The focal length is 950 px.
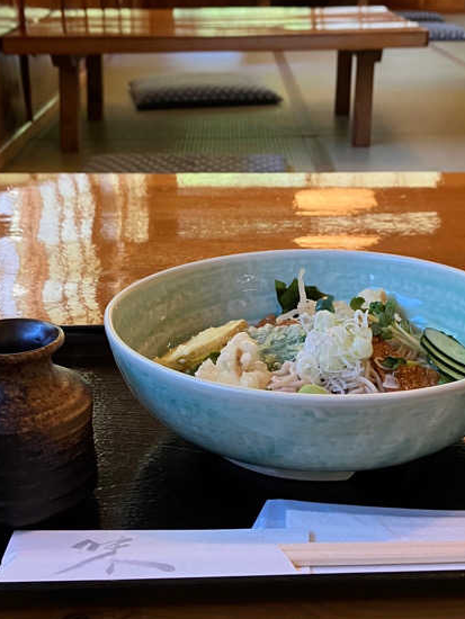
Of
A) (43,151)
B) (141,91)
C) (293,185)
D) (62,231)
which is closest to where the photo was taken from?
(62,231)

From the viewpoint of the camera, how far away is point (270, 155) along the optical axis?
3.25 metres

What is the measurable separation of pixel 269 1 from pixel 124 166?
4.47 m

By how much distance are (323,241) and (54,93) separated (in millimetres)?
3743

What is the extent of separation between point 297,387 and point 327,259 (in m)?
0.20

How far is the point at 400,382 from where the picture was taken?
0.53 metres

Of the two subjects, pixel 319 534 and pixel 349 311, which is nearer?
pixel 319 534

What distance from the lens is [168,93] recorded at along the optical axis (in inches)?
164

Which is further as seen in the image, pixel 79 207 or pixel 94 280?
pixel 79 207

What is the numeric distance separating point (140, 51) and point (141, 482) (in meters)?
2.86

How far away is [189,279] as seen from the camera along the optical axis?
64cm

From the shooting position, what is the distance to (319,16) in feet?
12.5

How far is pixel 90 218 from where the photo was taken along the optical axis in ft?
3.38

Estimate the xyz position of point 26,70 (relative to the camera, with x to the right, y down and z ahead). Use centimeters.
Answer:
(-80, -93, 368)

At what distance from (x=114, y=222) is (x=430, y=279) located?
1.53 feet

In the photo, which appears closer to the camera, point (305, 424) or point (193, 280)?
point (305, 424)

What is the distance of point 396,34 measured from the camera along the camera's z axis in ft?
10.4

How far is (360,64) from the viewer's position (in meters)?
3.28

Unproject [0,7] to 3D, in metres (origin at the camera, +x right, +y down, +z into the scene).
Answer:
(-0.78, -1.02, 3.17)

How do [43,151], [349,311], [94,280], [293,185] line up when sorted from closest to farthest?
[349,311], [94,280], [293,185], [43,151]

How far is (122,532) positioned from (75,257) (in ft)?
1.58

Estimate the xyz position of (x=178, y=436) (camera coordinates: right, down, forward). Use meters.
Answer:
(-0.03, 0.07, 0.54)

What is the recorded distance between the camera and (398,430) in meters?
0.45
